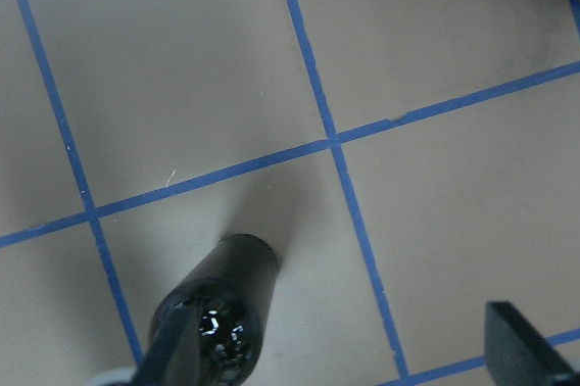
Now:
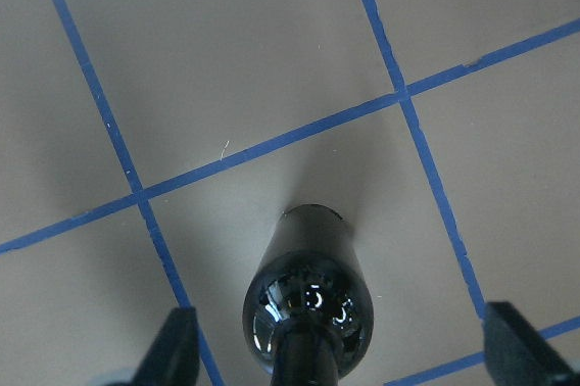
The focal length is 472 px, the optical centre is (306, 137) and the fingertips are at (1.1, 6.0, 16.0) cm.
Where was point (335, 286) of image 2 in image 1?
[230, 314]
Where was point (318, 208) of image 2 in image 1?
[249, 238]
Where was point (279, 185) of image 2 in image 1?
[217, 214]
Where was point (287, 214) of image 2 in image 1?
[222, 241]
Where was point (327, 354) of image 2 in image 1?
[206, 373]
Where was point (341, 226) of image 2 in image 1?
[266, 256]
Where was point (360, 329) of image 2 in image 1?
[247, 350]
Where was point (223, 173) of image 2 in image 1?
[168, 199]
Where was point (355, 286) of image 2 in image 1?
[249, 315]
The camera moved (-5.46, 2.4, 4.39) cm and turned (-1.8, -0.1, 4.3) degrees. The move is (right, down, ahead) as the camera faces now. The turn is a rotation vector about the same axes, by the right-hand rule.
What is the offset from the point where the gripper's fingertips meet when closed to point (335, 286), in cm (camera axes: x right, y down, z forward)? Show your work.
In image 1: (230, 314)
Lens distortion: small
Without the rotation = (230, 314) rotated by (1.8, 0.1, -4.3) degrees = (244, 302)
Parallax in x = 244 − 335 = -91 px
Pixels from centre = 244 − 306 = -62 px
Depth = (focal length × move right − pixels from centre × move ahead) ÷ parallax = (472 × (-5.46) − (-62) × 4.39) ÷ (-91) = (-2577.12 − (-272.18)) ÷ (-91) = -2304.94 ÷ (-91) = 25.3 cm
Right of the camera = (x − centre x) × depth ÷ focal length = (335 − 306) × 25.3 ÷ 472 = 1.6 cm
Down from the camera = (y − centre y) × depth ÷ focal length = (286 − 137) × 25.3 ÷ 472 = 8.0 cm
From the fingertips = (right, down, depth) − fingertips = (1.6, 8.0, 25.3) − (1.1, 6.0, 16.0) = (0.5, 2.0, 9.3) cm
Between the fingers? no
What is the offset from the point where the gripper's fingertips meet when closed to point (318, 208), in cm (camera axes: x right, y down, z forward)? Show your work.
In image 1: (249, 238)
Lens distortion: small
Without the rotation = (249, 238) rotated by (1.8, 0.1, -4.3) degrees = (257, 227)
Parallax in x = 257 − 318 = -61 px
Pixels from centre = 257 − 306 = -49 px
Depth = (focal length × move right − pixels from centre × move ahead) ÷ parallax = (472 × (-5.46) − (-49) × 4.39) ÷ (-61) = (-2577.12 − (-215.11)) ÷ (-61) = -2362.01 ÷ (-61) = 38.7 cm
Right of the camera = (x − centre x) × depth ÷ focal length = (318 − 306) × 38.7 ÷ 472 = 1.0 cm
Down from the camera = (y − centre y) × depth ÷ focal length = (208 − 137) × 38.7 ÷ 472 = 5.8 cm
From the fingertips = (right, down, depth) − fingertips = (1.0, 5.8, 38.7) − (1.1, 6.0, 16.0) = (-0.1, -0.2, 22.7) cm
Between the fingers? no
